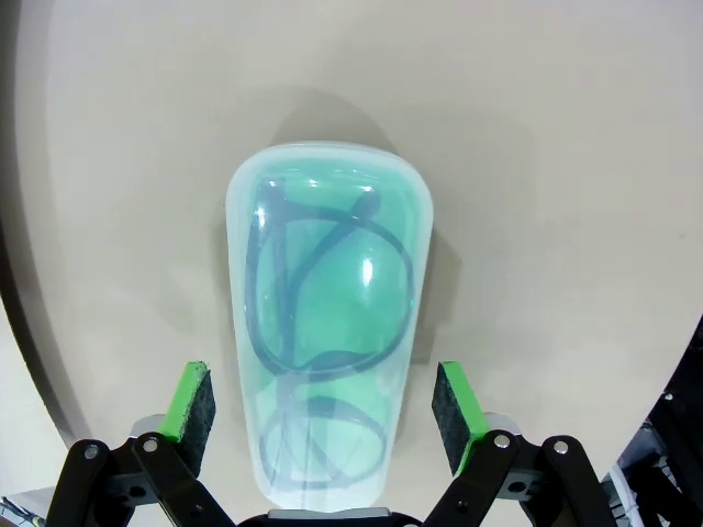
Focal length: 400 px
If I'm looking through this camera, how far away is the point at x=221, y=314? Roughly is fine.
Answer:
16 cm from the camera.
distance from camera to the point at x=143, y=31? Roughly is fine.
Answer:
11 cm or so.
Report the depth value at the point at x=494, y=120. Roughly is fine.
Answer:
About 12 cm from the camera.
